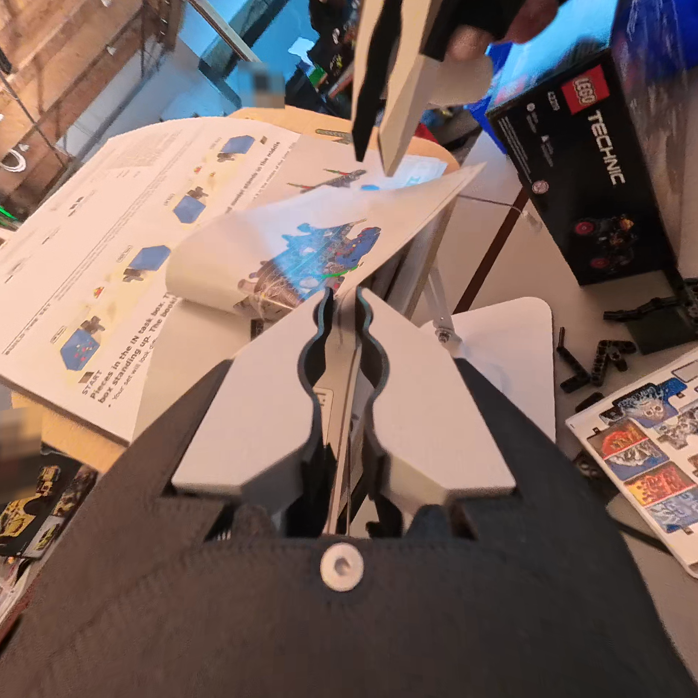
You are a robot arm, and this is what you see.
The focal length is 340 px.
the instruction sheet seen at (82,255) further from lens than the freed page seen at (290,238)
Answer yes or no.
Yes
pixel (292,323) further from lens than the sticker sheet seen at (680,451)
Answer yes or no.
No
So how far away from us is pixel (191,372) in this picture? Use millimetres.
202 mm
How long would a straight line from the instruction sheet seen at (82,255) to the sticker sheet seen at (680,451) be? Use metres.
0.450 m
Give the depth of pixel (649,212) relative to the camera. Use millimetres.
249 mm
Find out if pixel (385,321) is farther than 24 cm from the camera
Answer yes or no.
No
